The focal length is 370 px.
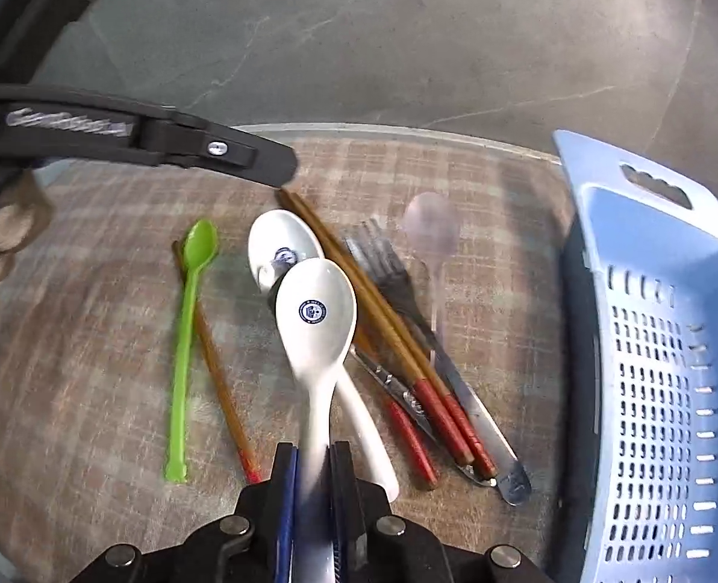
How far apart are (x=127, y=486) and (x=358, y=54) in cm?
38.9

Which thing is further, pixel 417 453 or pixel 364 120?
pixel 364 120

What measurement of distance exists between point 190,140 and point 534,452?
19.7cm

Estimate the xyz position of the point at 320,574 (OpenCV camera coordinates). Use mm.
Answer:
(-9, 78, 82)

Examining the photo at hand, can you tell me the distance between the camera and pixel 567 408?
172 millimetres

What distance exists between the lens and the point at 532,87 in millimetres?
292

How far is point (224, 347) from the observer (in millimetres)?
198

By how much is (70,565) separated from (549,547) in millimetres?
272

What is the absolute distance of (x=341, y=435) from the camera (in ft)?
0.56

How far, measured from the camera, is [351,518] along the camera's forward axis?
71mm

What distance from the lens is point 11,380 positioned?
188 mm

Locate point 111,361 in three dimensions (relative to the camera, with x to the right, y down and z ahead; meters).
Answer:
(-0.156, 0.039, 0.195)

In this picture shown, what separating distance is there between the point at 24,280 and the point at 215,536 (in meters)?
0.34

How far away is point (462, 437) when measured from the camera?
0.523ft

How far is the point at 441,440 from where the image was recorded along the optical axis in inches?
6.49

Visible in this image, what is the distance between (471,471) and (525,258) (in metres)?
0.13

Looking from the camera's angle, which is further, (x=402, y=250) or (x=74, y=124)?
(x=402, y=250)

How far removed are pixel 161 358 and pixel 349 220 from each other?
5.78 inches

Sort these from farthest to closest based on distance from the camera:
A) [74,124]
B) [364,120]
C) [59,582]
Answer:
[364,120] → [59,582] → [74,124]

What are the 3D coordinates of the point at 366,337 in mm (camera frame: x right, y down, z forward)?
(4, 24, 196)

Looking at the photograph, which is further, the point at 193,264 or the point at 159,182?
the point at 159,182

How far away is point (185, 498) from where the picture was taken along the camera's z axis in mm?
152

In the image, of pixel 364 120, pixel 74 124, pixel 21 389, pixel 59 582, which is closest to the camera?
pixel 74 124
